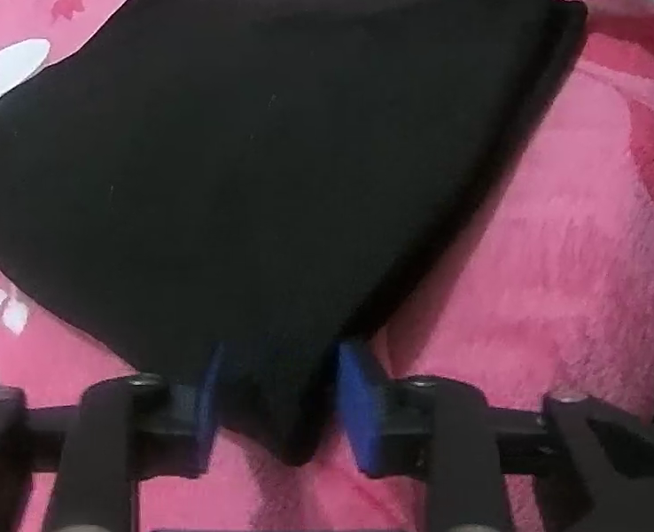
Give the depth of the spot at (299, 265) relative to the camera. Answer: 196 mm
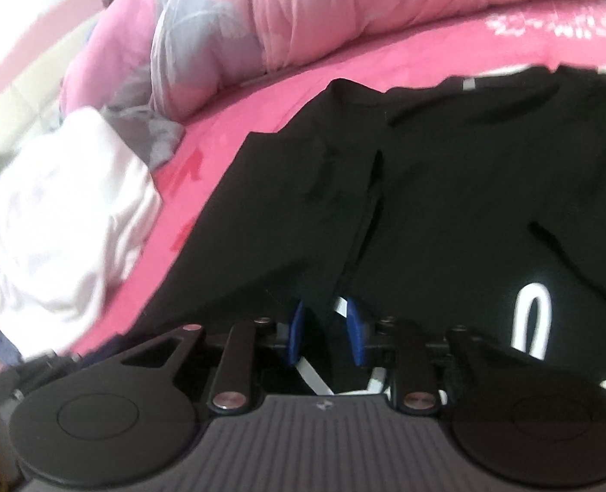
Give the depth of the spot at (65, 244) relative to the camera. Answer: 288 mm
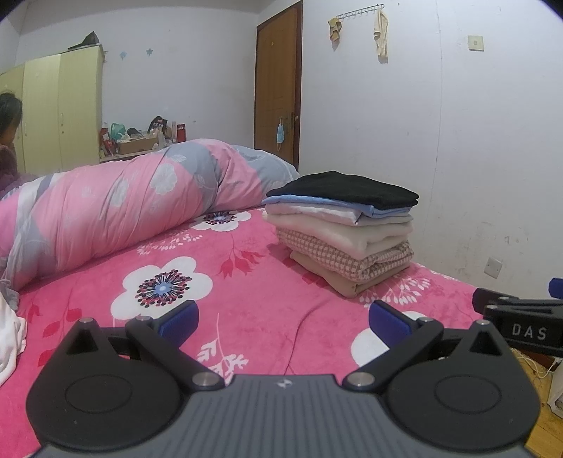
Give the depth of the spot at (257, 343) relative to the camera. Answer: 410 mm
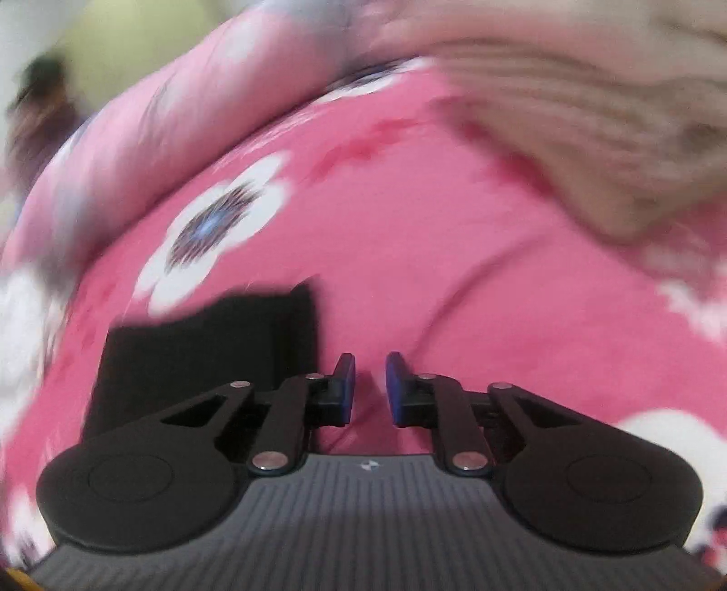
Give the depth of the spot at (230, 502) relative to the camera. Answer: 44 mm
